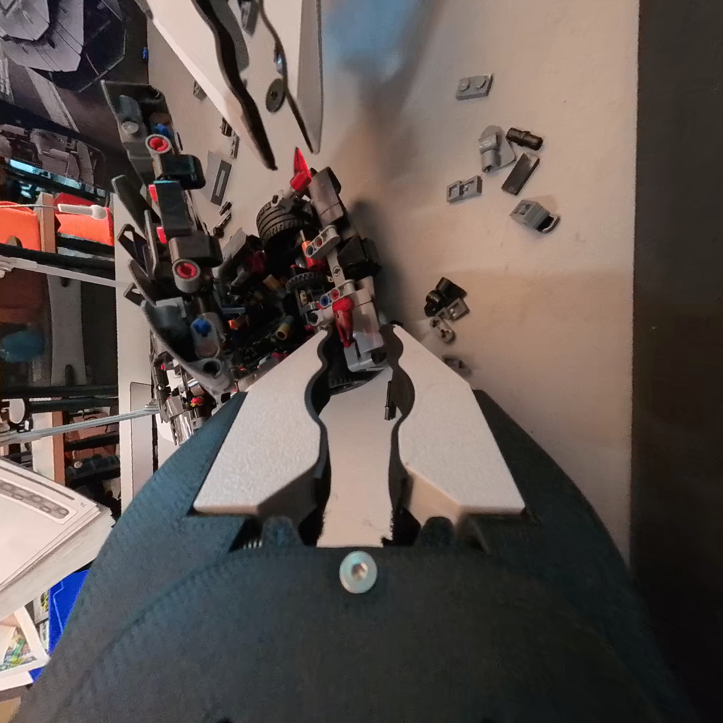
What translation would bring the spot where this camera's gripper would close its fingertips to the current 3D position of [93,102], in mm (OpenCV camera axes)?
(-324, -297, 215)

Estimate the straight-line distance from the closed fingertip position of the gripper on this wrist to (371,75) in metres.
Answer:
0.168

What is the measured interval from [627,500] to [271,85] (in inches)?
13.98

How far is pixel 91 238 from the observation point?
2.507 metres

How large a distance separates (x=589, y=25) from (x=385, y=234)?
11.7 centimetres

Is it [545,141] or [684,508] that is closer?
[684,508]

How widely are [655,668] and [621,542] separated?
0.106 m

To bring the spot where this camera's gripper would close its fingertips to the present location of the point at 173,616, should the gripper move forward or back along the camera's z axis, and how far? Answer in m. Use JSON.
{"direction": "back", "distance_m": 0.107}

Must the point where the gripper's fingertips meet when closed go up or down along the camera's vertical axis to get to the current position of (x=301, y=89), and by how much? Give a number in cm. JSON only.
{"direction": "up", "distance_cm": 10.5}

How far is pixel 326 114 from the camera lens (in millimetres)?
215

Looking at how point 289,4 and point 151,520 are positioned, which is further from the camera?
point 289,4

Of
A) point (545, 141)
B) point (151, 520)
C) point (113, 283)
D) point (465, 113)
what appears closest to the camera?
point (151, 520)

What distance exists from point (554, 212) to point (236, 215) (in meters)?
0.266

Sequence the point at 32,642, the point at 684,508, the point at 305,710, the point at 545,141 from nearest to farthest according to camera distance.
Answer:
the point at 305,710 < the point at 684,508 < the point at 545,141 < the point at 32,642

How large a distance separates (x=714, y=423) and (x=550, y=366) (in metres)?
0.052

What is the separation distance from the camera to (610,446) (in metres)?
0.124

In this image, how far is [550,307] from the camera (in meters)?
0.135

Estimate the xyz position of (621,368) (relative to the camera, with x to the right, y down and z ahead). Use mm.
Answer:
(104, 3, 121)

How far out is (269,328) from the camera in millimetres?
190

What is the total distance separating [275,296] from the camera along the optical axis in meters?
0.195

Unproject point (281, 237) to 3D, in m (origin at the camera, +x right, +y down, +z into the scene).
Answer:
(-0.049, -0.076, 0.186)

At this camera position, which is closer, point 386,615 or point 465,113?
point 386,615

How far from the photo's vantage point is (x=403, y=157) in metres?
0.178

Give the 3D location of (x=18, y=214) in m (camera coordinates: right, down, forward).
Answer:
(-1.356, -0.582, 1.198)

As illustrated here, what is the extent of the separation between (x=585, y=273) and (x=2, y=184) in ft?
14.570

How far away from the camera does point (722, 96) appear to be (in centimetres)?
9.1

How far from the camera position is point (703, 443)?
95 mm
